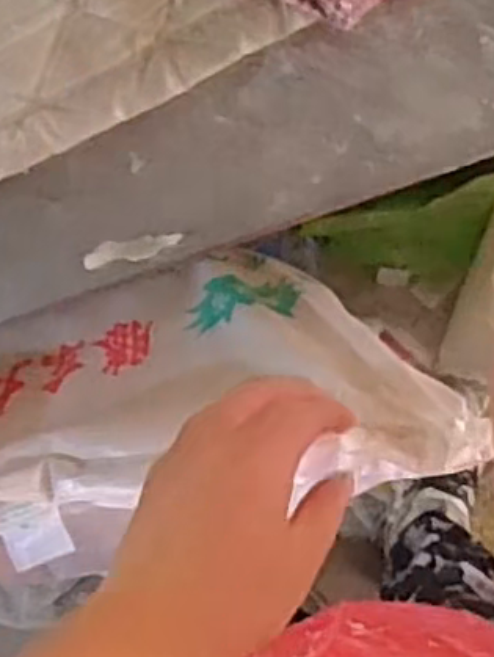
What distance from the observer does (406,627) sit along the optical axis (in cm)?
66.6

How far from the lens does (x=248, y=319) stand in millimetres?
659

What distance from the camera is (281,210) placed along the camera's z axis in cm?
42.5

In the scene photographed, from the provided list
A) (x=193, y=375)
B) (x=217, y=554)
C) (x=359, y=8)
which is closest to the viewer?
(x=217, y=554)

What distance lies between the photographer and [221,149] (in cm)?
42.9

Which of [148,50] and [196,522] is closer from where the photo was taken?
[196,522]

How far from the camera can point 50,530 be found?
1.882 ft

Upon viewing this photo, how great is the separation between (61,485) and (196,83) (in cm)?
25.1

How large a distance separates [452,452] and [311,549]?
9.7 cm

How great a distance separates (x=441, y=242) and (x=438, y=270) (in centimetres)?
4.0

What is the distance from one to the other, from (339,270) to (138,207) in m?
0.815

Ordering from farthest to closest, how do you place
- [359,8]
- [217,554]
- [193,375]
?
1. [193,375]
2. [359,8]
3. [217,554]

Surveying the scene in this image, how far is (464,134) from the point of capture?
42.2 cm

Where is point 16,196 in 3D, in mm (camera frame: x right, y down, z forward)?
(-104, -60, 442)

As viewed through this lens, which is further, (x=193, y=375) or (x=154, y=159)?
(x=193, y=375)

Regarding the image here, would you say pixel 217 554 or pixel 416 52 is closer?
pixel 217 554

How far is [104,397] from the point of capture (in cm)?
66.4

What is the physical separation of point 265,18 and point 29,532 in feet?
1.054

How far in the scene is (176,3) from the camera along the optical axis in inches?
16.51

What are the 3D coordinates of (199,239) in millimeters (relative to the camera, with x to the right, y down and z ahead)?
(-21, -40, 436)

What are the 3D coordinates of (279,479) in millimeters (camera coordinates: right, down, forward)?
(13, 59, 392)

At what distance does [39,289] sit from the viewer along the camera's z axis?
44.9 centimetres

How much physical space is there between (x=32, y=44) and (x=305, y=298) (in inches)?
11.60
